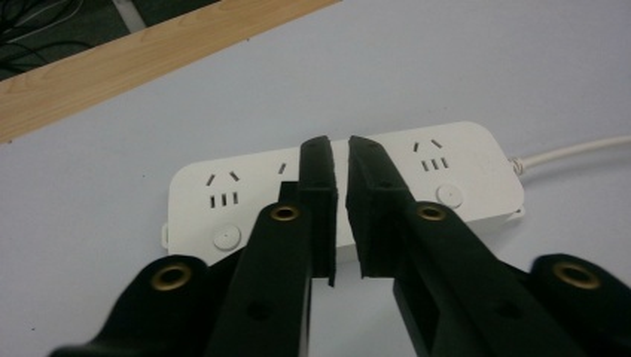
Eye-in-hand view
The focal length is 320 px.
The camera is separated from the strip at (453, 174) by 7.6 inches.
Of the pair the surface at (518, 261) and the surface at (304, 278), the one farther out is the surface at (518, 261).
The range from the camera to the surface at (179, 91) is 10.5 inches.
The camera depth at the surface at (506, 231) is 8.2 inches.
The surface at (213, 24) is at a depth of 13.0 inches.
